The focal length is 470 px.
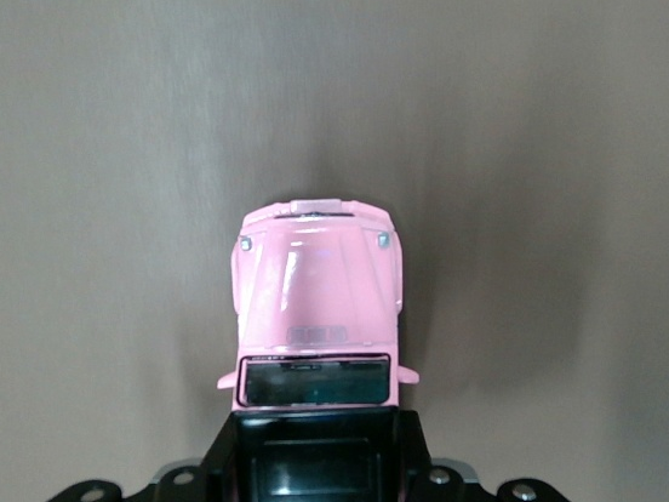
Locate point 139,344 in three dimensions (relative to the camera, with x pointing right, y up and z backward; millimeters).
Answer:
(-67, -32, -164)

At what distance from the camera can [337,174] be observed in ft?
0.51

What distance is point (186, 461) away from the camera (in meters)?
0.16

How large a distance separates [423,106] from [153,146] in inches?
3.47

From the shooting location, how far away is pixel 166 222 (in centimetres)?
15.7

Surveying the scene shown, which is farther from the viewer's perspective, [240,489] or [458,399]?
[458,399]

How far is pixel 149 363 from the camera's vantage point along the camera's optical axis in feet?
0.54

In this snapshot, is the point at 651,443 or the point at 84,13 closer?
the point at 84,13

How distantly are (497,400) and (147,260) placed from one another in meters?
0.13

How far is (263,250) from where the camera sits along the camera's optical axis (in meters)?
0.14

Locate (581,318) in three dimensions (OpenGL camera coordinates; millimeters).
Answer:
(89, -24, -165)

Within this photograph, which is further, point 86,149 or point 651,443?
point 651,443

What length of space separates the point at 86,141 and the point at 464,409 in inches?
6.24

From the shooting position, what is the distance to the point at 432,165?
0.16 m

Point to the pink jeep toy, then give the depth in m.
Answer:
(319,294), 0.139 m

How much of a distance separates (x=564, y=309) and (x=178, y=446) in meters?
0.15

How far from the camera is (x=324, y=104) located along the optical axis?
0.15m

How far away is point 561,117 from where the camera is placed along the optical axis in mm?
154
